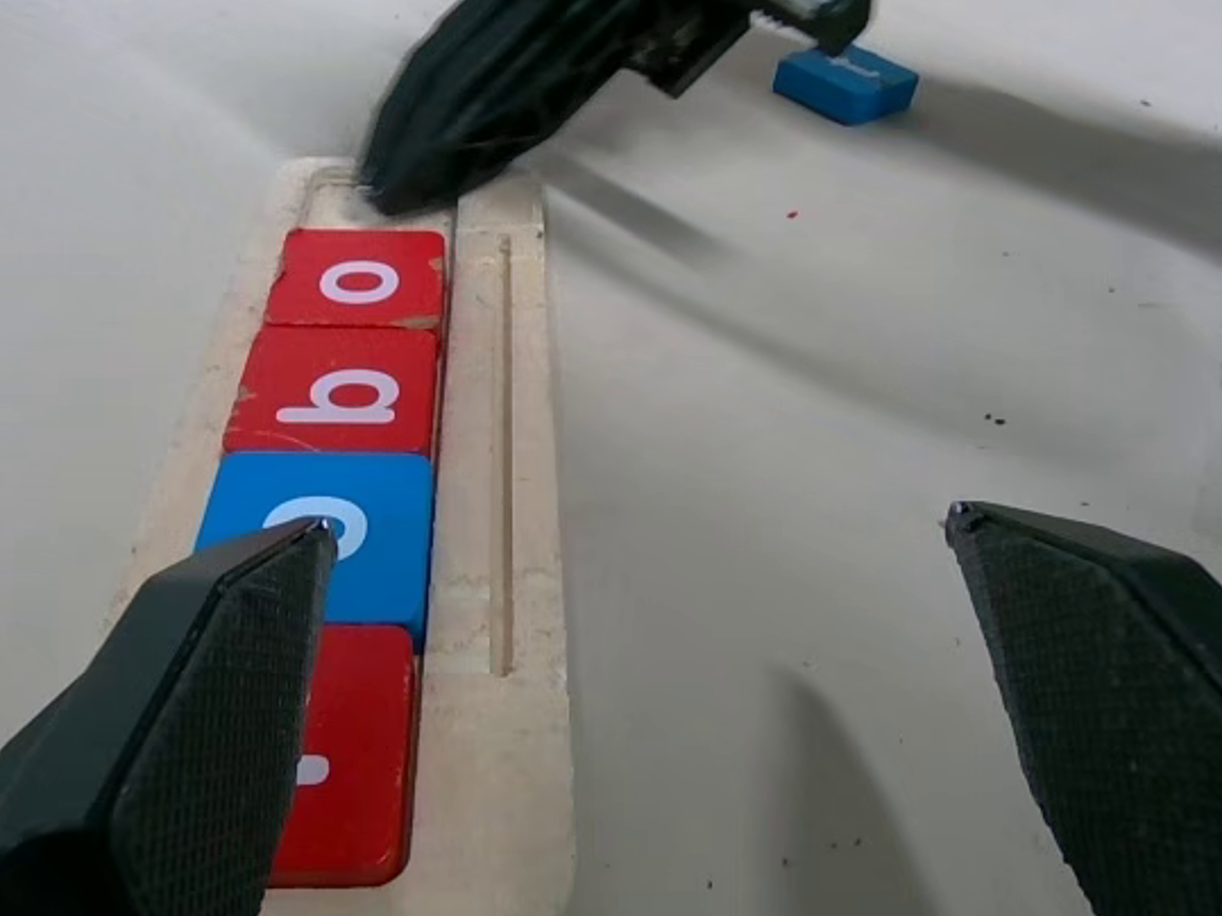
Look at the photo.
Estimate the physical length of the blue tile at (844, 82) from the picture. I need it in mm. Approx. 39 millimeters
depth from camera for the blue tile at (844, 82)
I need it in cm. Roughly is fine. Approx. 25 centimeters
